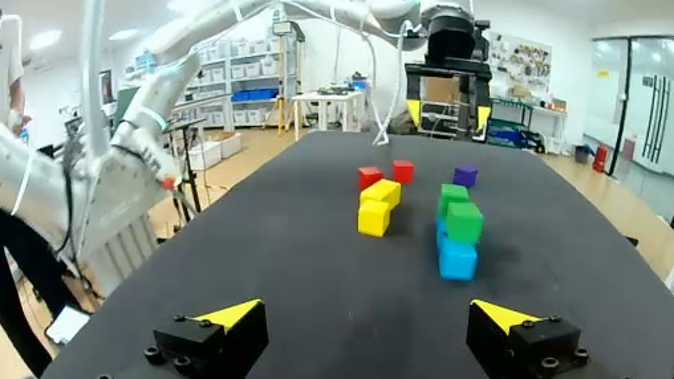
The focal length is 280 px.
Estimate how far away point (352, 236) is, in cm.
32.6
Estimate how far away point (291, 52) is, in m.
3.94
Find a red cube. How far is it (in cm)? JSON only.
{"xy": [402, 168], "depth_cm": 47.3}
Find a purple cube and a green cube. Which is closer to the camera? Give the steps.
Purple cube: pixel (465, 172), depth: about 47.2 cm
Green cube: pixel (465, 219), depth: about 25.8 cm
Comparison: 25.8 < 47.2
Closer: green cube
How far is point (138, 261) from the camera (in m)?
0.46
